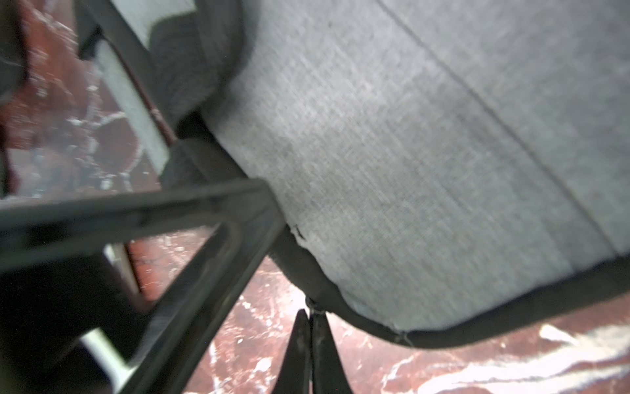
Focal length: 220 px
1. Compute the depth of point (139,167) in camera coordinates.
16.3 centimeters
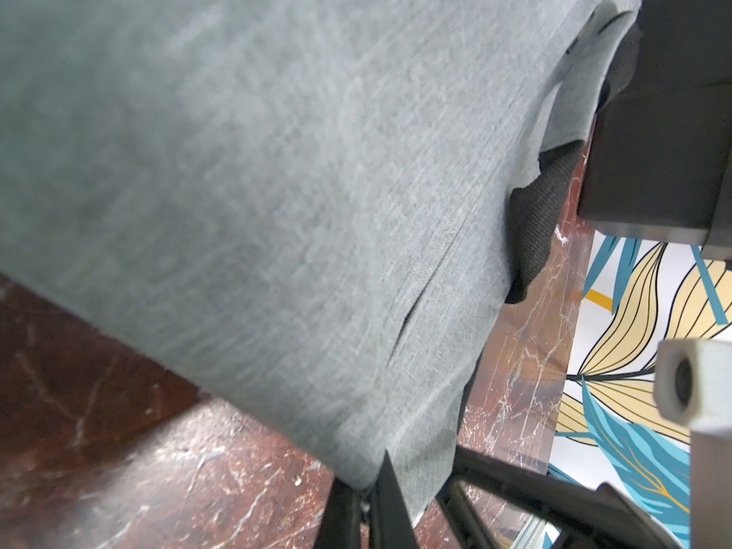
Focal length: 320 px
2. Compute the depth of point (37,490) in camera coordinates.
7.4 centimeters
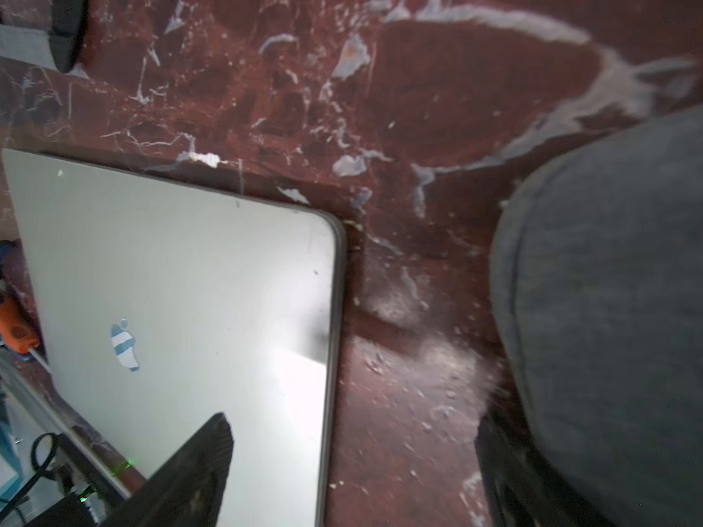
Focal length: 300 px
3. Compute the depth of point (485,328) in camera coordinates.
9.5 centimeters
